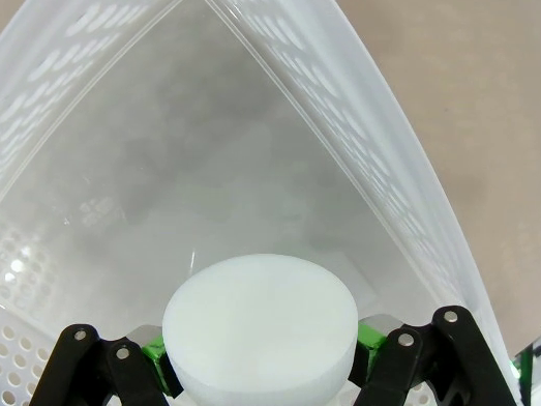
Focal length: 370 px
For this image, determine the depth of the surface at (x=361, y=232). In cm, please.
Approximately 18.1 centimetres.
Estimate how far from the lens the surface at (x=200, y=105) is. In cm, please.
Depth: 13.4 centimetres.
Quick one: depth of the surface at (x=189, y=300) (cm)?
About 10.8 centimetres.
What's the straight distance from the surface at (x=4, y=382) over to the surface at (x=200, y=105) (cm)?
Straight line: 16.5 centimetres.
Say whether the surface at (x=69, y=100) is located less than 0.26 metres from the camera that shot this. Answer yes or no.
yes
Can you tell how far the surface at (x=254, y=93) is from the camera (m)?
Its depth is about 0.136 metres.
